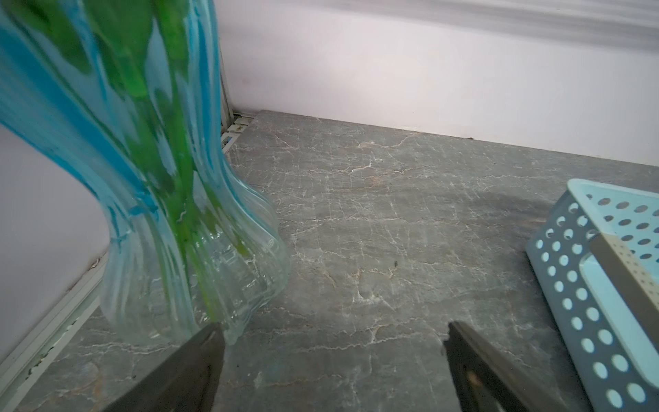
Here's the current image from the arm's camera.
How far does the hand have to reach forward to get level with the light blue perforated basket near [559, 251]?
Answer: About 4.0 inches
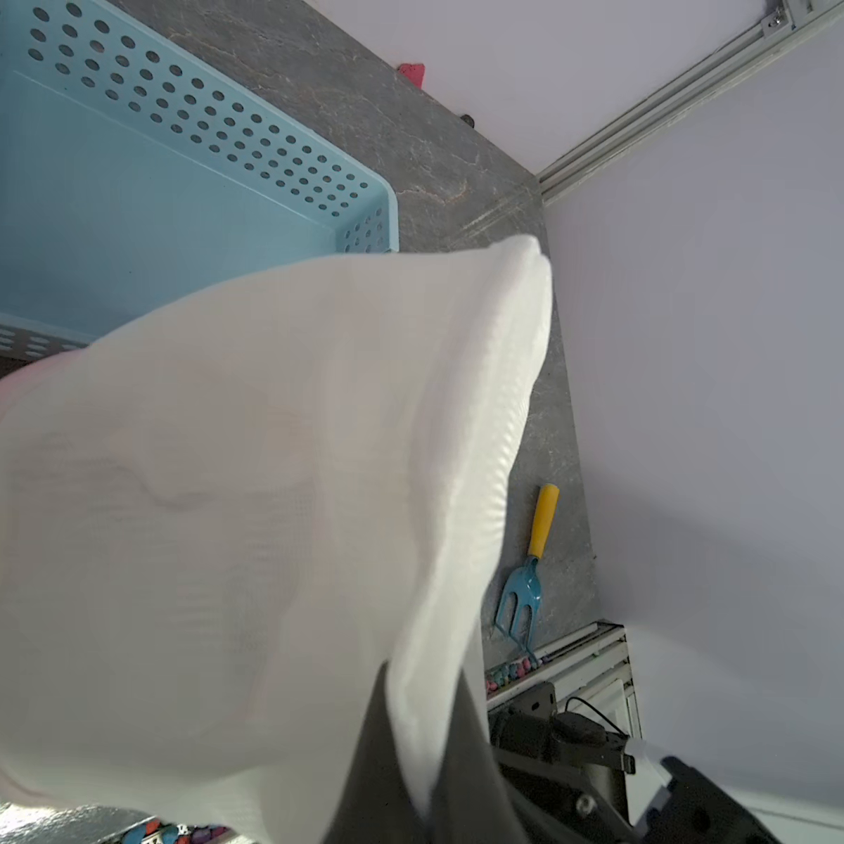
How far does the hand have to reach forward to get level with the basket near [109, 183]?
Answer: About 12.8 inches
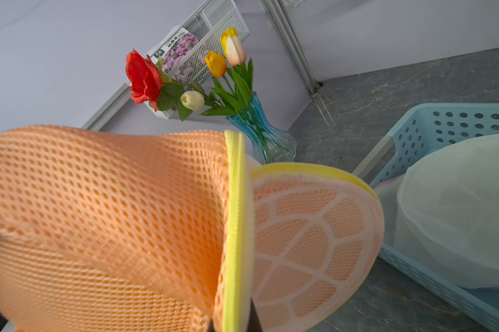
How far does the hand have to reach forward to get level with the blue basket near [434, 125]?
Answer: About 10.6 inches
